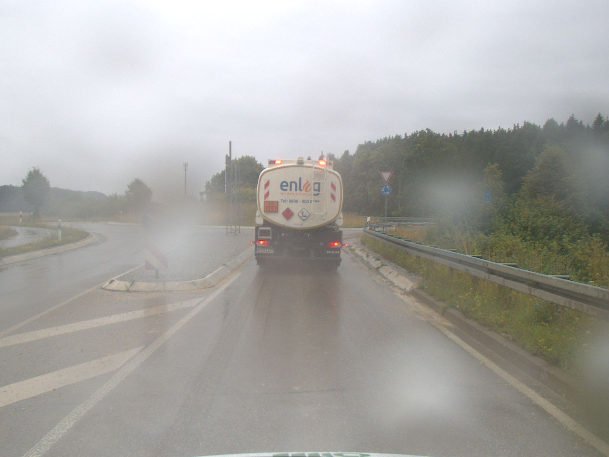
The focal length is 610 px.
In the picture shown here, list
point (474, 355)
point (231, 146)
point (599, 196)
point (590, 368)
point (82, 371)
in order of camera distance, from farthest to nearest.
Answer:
point (599, 196)
point (231, 146)
point (474, 355)
point (82, 371)
point (590, 368)

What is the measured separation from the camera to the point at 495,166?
241ft

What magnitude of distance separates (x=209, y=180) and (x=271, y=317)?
4.60 meters

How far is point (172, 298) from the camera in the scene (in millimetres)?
13609

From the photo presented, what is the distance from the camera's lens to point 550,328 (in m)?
7.01

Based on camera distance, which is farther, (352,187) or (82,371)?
(352,187)

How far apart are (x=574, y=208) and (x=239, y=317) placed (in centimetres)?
3206

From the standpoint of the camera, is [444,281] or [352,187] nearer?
[444,281]

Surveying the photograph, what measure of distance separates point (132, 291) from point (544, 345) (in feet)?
29.9

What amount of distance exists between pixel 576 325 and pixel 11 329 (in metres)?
7.42

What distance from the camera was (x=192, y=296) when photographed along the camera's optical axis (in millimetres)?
13701

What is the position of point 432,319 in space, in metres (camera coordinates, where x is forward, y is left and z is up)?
(10.07, -2.07, -1.41)

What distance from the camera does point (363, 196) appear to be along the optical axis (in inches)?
666

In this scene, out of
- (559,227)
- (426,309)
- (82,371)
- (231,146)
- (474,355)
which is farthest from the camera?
(559,227)

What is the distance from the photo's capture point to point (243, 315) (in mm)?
13862

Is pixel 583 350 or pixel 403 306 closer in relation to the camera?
pixel 583 350

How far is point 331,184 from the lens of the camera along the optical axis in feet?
55.5

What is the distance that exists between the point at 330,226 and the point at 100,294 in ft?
21.2

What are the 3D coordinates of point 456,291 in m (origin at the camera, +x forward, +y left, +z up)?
(11.29, -2.77, -1.10)

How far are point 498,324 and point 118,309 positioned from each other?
27.5 ft

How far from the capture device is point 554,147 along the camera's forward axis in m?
44.1

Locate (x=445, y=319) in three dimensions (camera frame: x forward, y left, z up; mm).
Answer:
(9891, -2260, -1388)

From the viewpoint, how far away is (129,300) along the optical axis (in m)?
13.3
